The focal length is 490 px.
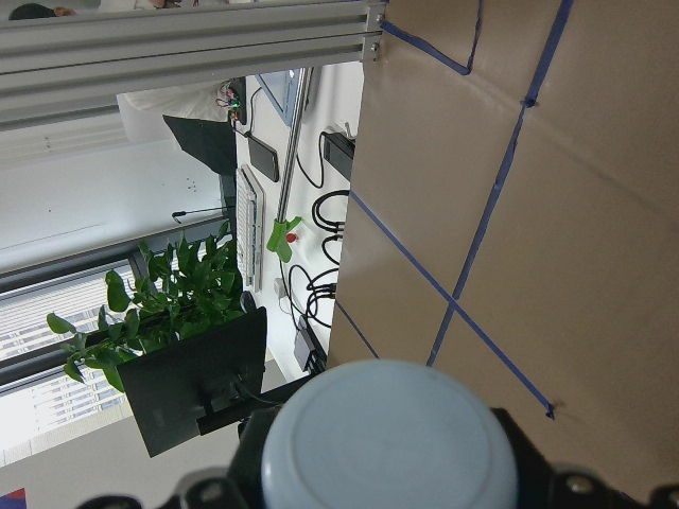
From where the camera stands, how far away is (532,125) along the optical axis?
411 millimetres

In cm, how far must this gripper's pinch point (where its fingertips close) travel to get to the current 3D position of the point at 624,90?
30.6

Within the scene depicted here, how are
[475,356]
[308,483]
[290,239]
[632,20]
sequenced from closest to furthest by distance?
[308,483], [632,20], [475,356], [290,239]

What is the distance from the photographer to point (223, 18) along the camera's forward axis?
0.444 metres

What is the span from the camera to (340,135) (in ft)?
2.726

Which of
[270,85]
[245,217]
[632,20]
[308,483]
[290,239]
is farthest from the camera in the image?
[245,217]

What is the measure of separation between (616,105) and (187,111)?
1.434 m

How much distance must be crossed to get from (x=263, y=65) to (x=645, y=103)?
33.2 centimetres

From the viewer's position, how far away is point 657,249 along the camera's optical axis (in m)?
0.350

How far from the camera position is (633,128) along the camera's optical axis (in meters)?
0.339

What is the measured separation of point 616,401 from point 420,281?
0.263m

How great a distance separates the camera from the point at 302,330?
4.109 ft

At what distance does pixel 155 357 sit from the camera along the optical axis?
96.5 cm

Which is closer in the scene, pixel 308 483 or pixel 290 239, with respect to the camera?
pixel 308 483

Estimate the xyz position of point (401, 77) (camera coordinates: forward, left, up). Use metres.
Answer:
(0.539, -0.065, 0.193)

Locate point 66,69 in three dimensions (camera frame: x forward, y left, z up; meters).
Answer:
(0.400, 0.224, 0.151)

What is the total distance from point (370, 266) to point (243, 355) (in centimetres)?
52.4

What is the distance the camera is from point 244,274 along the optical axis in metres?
1.575

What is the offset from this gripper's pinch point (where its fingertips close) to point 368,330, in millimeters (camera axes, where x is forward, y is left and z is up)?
(640, -32, -65)

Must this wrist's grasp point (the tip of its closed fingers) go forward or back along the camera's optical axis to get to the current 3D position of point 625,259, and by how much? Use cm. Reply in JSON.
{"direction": "forward", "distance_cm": 21.3}

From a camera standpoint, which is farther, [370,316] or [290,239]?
[290,239]

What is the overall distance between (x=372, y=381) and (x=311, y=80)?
81.3 cm

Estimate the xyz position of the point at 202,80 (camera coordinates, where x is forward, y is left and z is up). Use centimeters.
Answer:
(46.6, 13.2, 16.5)

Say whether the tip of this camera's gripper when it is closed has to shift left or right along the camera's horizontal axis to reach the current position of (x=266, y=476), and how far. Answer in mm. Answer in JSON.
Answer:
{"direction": "left", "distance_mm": 29}

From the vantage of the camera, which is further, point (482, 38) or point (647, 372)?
point (482, 38)

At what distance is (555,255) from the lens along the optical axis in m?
0.429

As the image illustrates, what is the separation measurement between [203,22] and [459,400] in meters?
0.424
